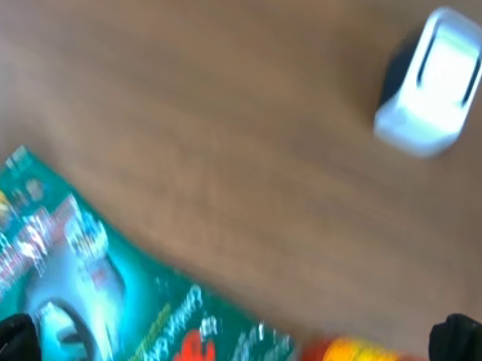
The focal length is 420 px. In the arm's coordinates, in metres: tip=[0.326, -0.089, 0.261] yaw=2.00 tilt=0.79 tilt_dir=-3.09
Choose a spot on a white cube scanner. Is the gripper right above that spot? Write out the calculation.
White cube scanner: at (437, 63)
Where the gripper would land: (125, 311)
Error right in the picture ≈ 0.302 m
Error up in the picture ≈ 0.259 m
Picture right, in the arm's axes = (cos(yaw), sin(yaw)) = (cos(2.00), sin(2.00)) = (-0.416, 0.909)
Picture up, in the arm's axes = (-sin(yaw), cos(yaw)) = (-0.909, -0.416)
Move = error right × picture right + error up × picture up = 0.302 × (-0.416, 0.909) + 0.259 × (-0.909, -0.416) = (-0.361, 0.167) m
Goal = tip + move = (0.326, -0.089) + (-0.361, 0.167) = (-0.035, 0.078) m
Distance to move = √((-0.361)² + 0.167²) = 0.398 m
Lined up (within 0.02 m)? 0.398 ≥ 0.02, so no
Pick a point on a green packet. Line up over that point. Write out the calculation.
Green packet: at (156, 351)
Where the gripper would land: (125, 311)
Error right in the picture ≈ 0.028 m
Error up in the picture ≈ -0.030 m
Picture right, in the arm's axes = (cos(yaw), sin(yaw)) = (cos(2.00), sin(2.00)) = (-0.416, 0.909)
Picture up, in the arm's axes = (-sin(yaw), cos(yaw)) = (-0.909, -0.416)
Move = error right × picture right + error up × picture up = 0.028 × (-0.416, 0.909) + (-0.030) × (-0.909, -0.416) = (0.016, 0.038) m
Goal = tip + move = (0.326, -0.089) + (0.016, 0.038) = (0.342, -0.051) m
Distance to move = √(0.016² + 0.038²) = 0.041 m
Lined up already (within 0.02 m)? 0.041 ≥ 0.02, so no
